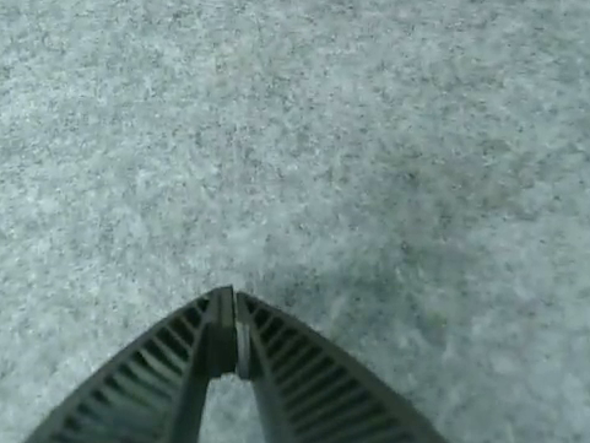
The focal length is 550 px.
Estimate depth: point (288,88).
The distance from the camera to point (288,88) is 20.3 cm.
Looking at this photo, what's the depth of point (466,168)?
From where the picture was taken, point (466,168) is about 18.9 cm away.
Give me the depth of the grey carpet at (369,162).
The depth at the grey carpet at (369,162) is 19.0 cm.
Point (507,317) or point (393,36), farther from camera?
Out of point (507,317) and point (393,36), the one further from the camera is point (393,36).
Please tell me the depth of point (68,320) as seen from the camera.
In camera coordinates, point (68,320) has a depth of 16.9 cm.
